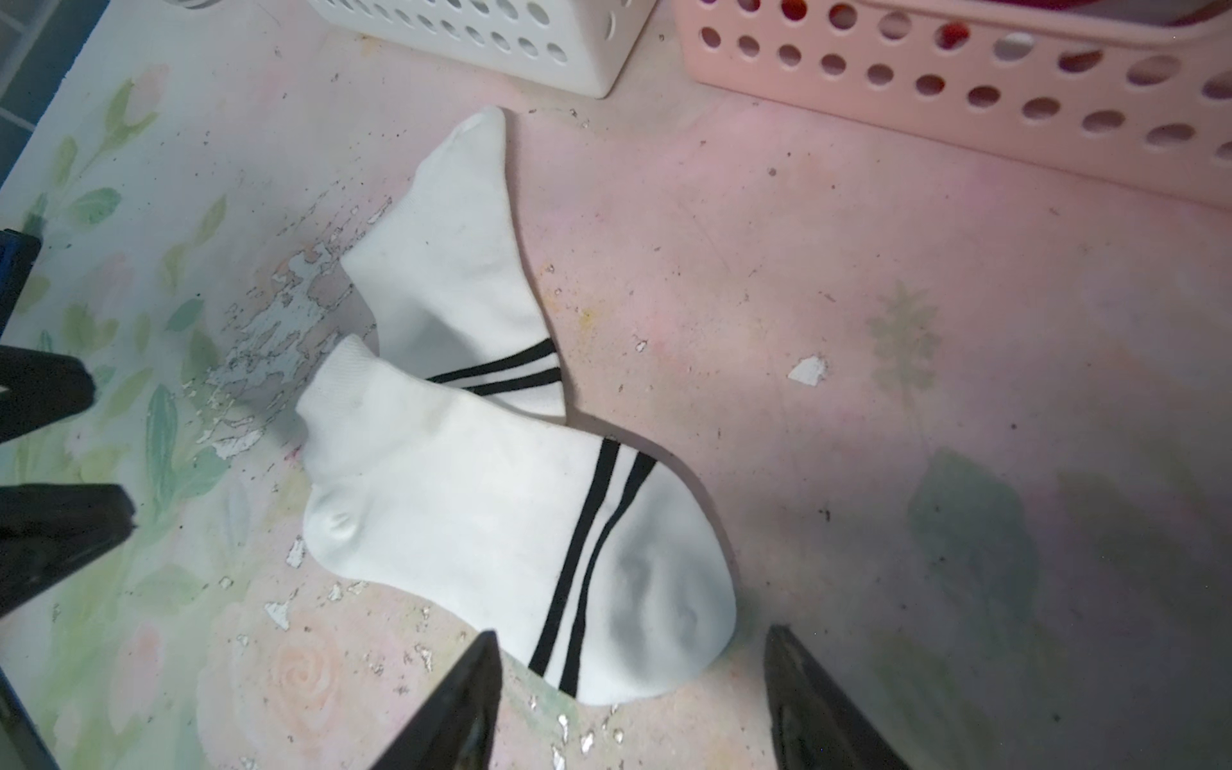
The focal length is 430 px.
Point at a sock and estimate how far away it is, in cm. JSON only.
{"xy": [477, 506], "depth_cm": 17.1}
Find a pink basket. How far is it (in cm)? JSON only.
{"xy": [1084, 94], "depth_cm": 11.5}
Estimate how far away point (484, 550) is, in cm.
16.7
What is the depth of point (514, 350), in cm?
18.0
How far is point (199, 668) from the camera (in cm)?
19.2
